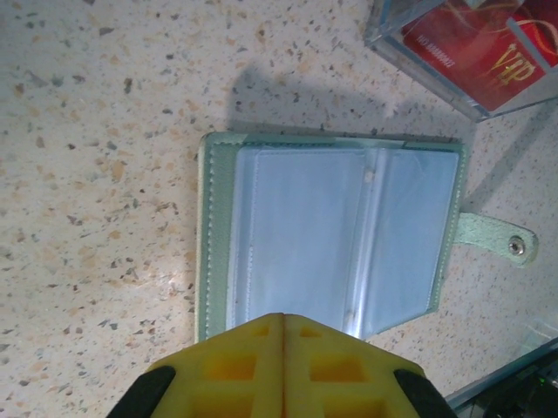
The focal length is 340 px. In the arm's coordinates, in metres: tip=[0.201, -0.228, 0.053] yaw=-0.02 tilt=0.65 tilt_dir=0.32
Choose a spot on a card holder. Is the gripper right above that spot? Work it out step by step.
Card holder: pixel (331, 235)
Where the gripper would land: (228, 283)
Gap right in the picture ≈ 0.046 m
Gap up in the picture ≈ 0.009 m
Picture right, in the arm's axes = (cos(yaw), sin(yaw)) = (cos(-0.02), sin(-0.02)) = (1.000, -0.020)
Picture up, in the arm's axes = (-sin(yaw), cos(yaw)) = (0.020, 1.000)
Move = gap right × picture right + gap up × picture up = 0.046 × (1.000, -0.020) + 0.009 × (0.020, 1.000) = (0.046, 0.008) m
Goal = tip + move = (0.201, -0.228) + (0.046, 0.008) = (0.247, -0.220) m
Length of the move = √(0.046² + 0.008²) = 0.047 m
Lined up (within 0.02 m)? 0.047 ≥ 0.02, so no
